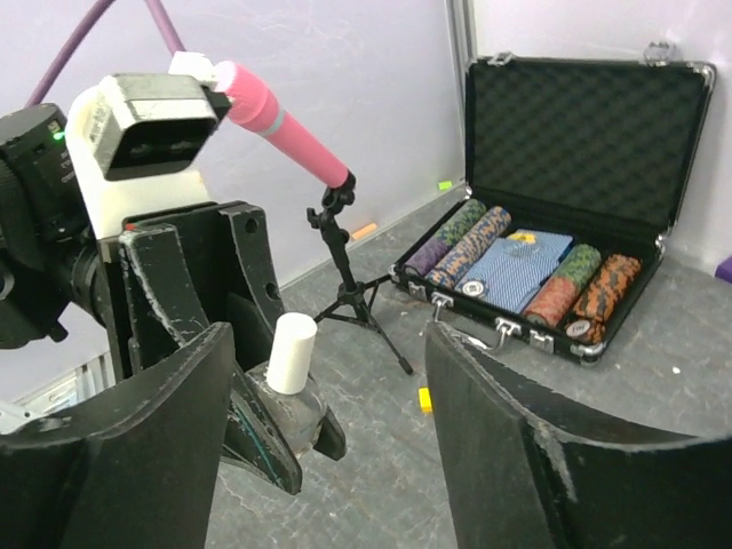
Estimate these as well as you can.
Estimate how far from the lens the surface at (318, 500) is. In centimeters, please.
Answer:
The camera is 52.7 centimeters from the surface at (318, 500).
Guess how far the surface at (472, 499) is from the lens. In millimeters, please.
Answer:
Its depth is about 99 millimeters.
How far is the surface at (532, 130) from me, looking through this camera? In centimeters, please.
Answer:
About 70.0 centimeters.
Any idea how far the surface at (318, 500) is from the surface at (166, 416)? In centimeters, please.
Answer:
About 49.3 centimeters apart.
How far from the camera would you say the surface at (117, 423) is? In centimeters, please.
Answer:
Looks like 7.2 centimeters.
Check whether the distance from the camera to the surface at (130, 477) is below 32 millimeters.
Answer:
no
